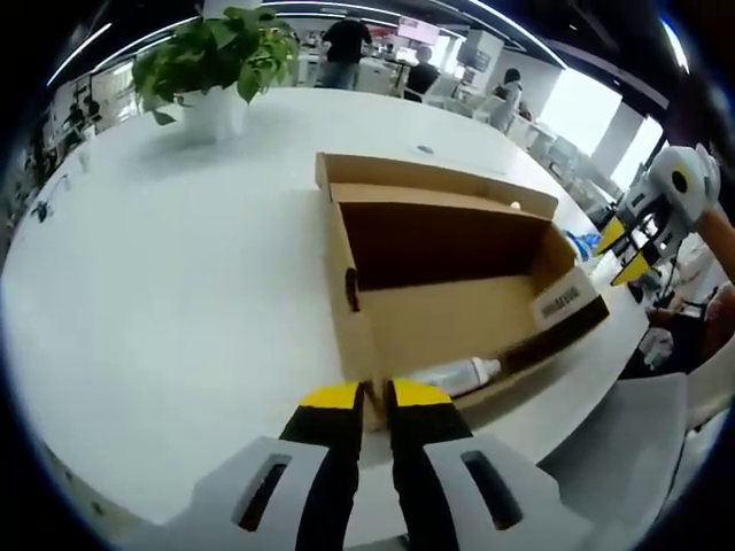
Q1. What distance separates point (332, 186) from the camera?
A1. 0.295 metres.

Q2. Judging by depth only, is point (500, 417) nearer to the viewer than point (569, 379)?
A2. Yes.

Q3. So which is further, point (190, 309) or point (502, 316)?
A3. Point (502, 316).

Q4. If I'm looking through this camera, how far away is point (285, 411)?
A4. 0.156 metres.

Q5. From where this photo was taken, how far away is point (419, 231)?
A5. 0.220 metres.

Q6. Let me check the distance from point (500, 417) to point (285, 411).
A6. 0.196 metres.

Q7. Estimate the true distance between point (502, 316) and point (332, 186).
A7. 0.265 metres.

